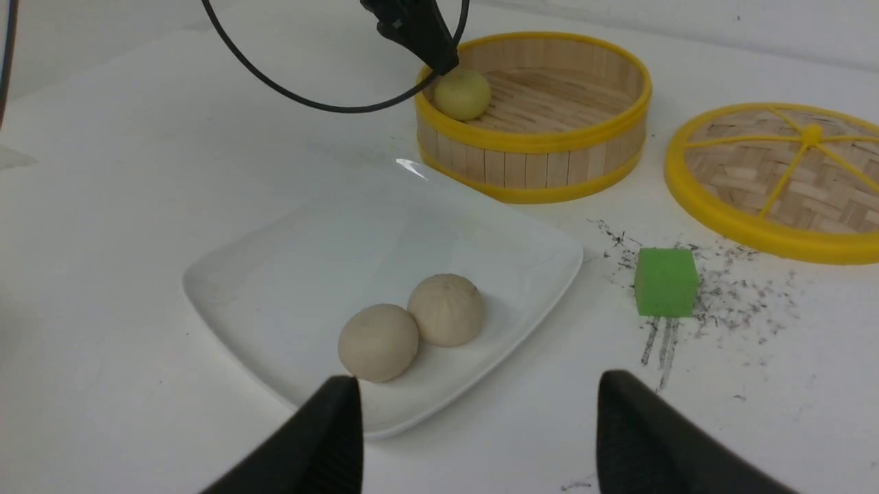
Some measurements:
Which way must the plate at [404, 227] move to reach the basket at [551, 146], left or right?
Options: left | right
right
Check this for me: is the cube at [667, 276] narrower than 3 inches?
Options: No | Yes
Yes
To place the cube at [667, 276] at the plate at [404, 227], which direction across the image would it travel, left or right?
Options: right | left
left
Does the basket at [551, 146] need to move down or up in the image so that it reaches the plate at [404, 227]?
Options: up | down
down
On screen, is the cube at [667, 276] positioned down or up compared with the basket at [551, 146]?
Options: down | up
down
